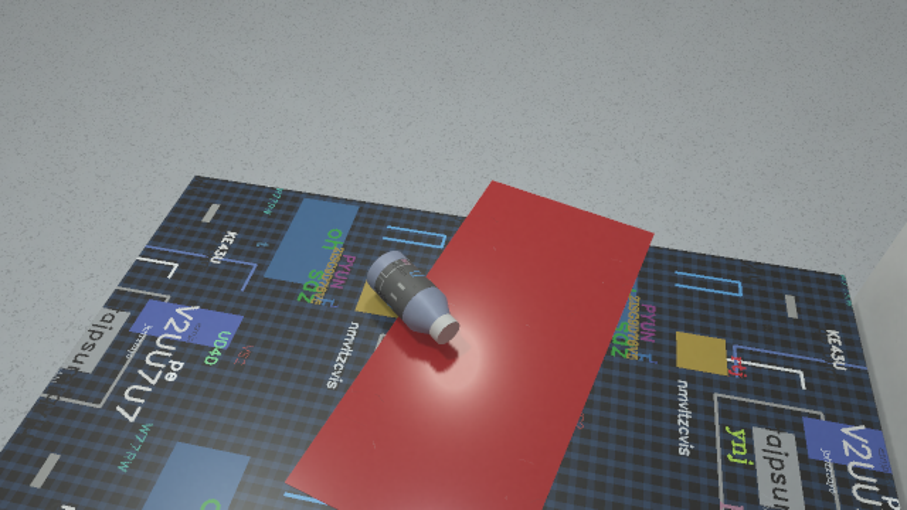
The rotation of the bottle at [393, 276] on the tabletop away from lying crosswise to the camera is 51°.
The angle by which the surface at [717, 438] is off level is 0°.
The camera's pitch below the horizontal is 47°.
